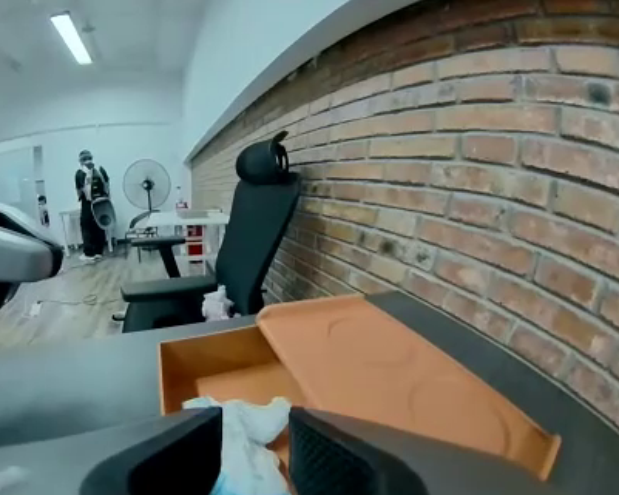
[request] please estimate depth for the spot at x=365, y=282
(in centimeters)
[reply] 66.7 cm
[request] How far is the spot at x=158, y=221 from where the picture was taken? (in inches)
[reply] 54.5 in
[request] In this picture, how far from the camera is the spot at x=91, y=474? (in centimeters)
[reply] 2.3 cm
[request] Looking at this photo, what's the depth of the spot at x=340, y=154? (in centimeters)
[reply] 73.9 cm
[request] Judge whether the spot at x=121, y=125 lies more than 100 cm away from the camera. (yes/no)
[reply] yes
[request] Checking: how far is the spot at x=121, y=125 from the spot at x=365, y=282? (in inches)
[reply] 170.5 in
